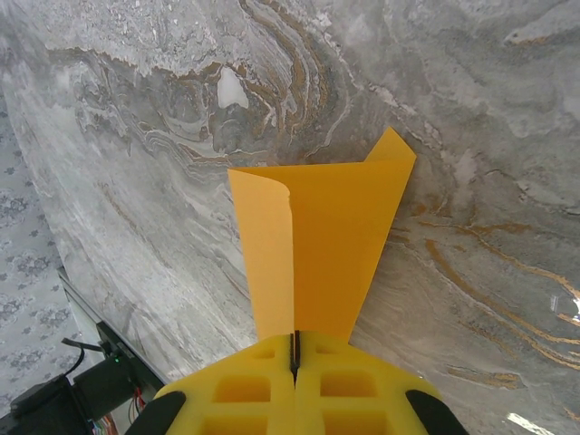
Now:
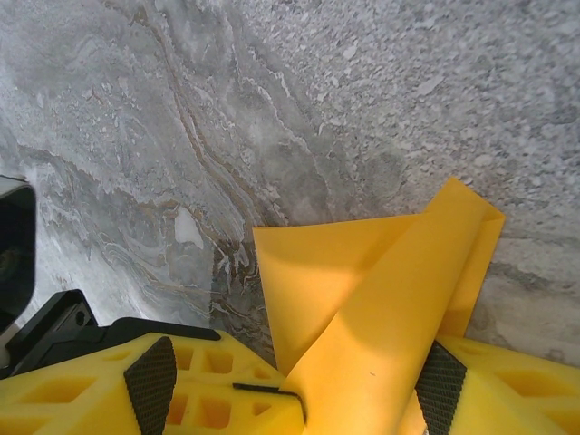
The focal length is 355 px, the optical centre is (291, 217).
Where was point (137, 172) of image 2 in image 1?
[175, 42]
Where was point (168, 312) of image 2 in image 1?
[212, 186]
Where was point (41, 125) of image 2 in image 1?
[69, 19]
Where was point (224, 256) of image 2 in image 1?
[270, 109]
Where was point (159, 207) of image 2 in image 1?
[201, 75]
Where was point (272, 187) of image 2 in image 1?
[323, 14]
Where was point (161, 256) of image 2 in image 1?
[204, 128]
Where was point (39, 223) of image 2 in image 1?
[76, 131]
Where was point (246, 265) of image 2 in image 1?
[293, 111]
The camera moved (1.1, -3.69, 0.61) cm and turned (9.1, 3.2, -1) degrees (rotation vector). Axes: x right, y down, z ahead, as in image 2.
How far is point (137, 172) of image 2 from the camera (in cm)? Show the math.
Same point in image 1: (175, 42)
Lens distortion: small
With the camera's turn undone = (175, 42) rotated by (-9.1, -3.2, 1) degrees = (163, 103)
Shift in y = 103 − 172 = -69 px
Pixels from centre = 103 − 217 = -114 px
Depth = (focal length × move down − pixels from centre × move ahead) ÷ shift = (355 × (-3.69) − (-114) × 0.61) ÷ (-69) = (-1309.95 − (-69.54)) ÷ (-69) = -1240.41 ÷ (-69) = 18.0 cm
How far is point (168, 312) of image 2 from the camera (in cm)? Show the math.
Same point in image 1: (212, 186)
Lens distortion: small
With the camera's turn undone = (212, 186) rotated by (-9.1, -3.2, 1) degrees = (191, 241)
Shift in y = 241 − 312 = -71 px
Pixels from centre = 241 − 217 = 24 px
Depth = (focal length × move down − pixels from centre × move ahead) ÷ shift = (355 × (-3.69) − 24 × 0.61) ÷ (-71) = (-1309.95 − 14.64) ÷ (-71) = -1324.59 ÷ (-71) = 18.7 cm
